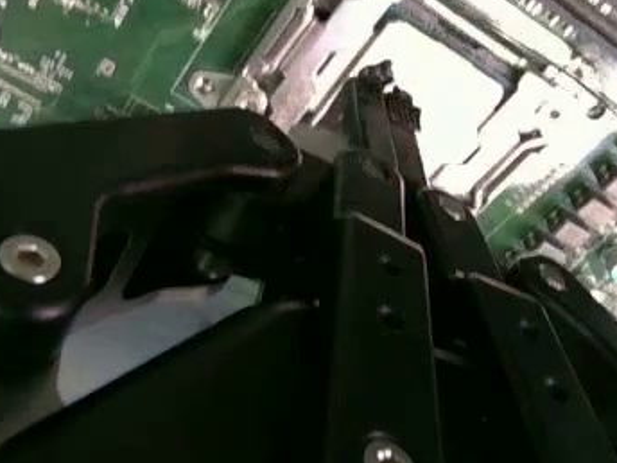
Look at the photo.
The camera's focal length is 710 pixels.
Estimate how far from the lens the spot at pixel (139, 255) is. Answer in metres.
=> Maybe 0.100 m.
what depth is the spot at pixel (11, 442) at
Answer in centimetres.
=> Approximately 6.4 cm.
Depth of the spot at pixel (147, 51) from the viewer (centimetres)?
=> 19.1 cm from the camera.
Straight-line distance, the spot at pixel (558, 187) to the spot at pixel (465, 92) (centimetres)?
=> roughly 4.9 cm
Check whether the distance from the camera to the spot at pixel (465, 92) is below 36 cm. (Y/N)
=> Y
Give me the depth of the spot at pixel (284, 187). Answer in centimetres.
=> 11.2 cm from the camera.
